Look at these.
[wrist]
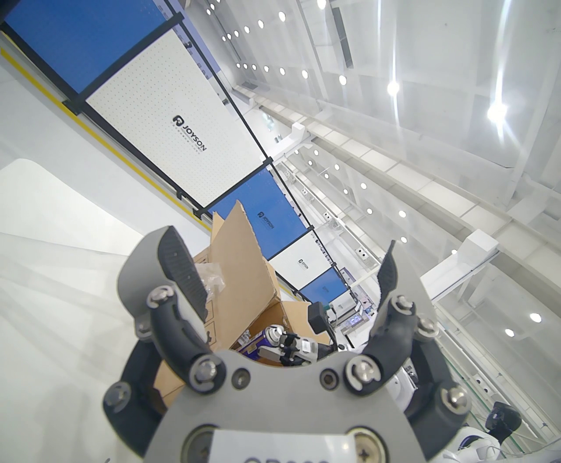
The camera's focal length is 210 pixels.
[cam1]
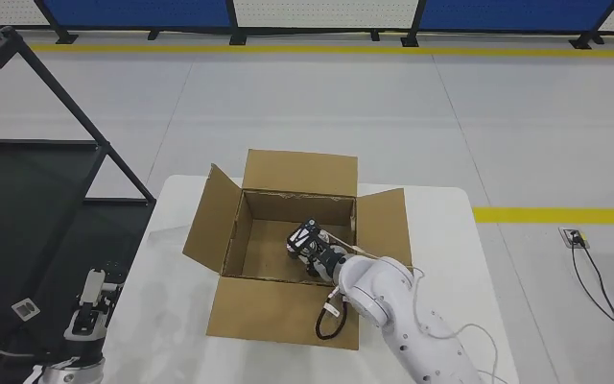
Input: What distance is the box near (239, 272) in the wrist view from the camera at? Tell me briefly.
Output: The depth is 34 centimetres.
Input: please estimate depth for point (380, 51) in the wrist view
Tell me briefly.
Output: 496 centimetres.
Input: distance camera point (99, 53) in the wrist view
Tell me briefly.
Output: Estimated at 147 centimetres.
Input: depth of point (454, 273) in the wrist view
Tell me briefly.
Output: The depth is 520 centimetres.
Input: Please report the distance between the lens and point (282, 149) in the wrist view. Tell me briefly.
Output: Close to 851 centimetres.
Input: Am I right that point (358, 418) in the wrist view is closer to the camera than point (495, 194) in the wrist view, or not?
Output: yes
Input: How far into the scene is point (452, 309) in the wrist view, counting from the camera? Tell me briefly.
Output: Roughly 696 centimetres from the viewpoint.
